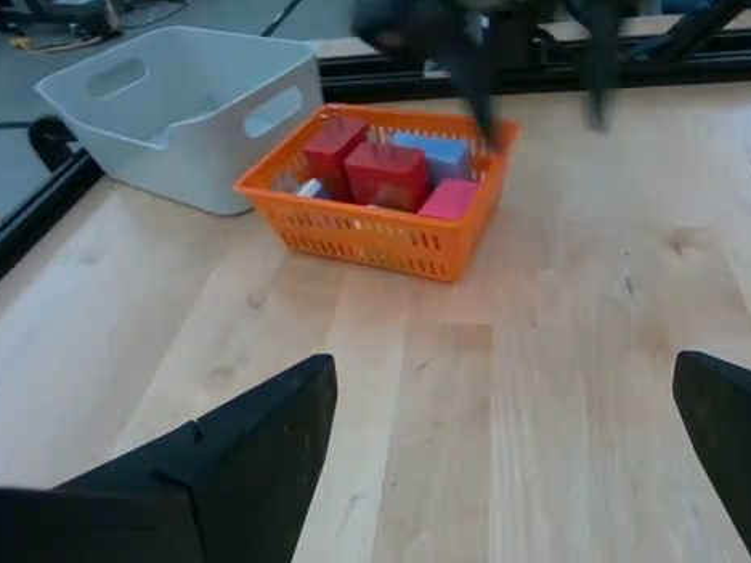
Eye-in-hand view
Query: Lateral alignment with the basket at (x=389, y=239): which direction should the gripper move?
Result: left
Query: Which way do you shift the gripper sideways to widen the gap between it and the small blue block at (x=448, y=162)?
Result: right
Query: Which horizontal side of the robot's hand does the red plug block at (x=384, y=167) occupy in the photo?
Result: left
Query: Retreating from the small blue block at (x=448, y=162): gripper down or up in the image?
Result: down
